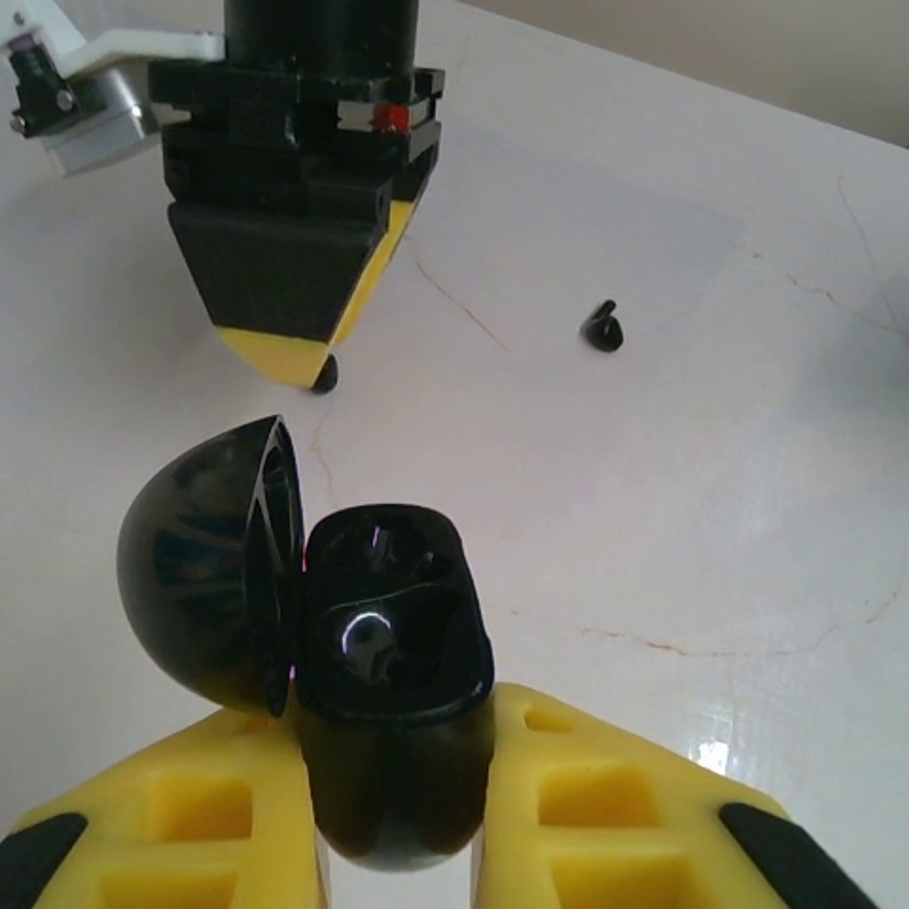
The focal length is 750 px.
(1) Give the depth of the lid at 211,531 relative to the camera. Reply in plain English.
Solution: In camera coordinates, the lid at 211,531 has a depth of 79 mm.
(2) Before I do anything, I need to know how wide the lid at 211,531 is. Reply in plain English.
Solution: The span of the lid at 211,531 from edge to edge is 21 mm.
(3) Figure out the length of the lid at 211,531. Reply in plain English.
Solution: Physically, the lid at 211,531 is about 30 mm in length.
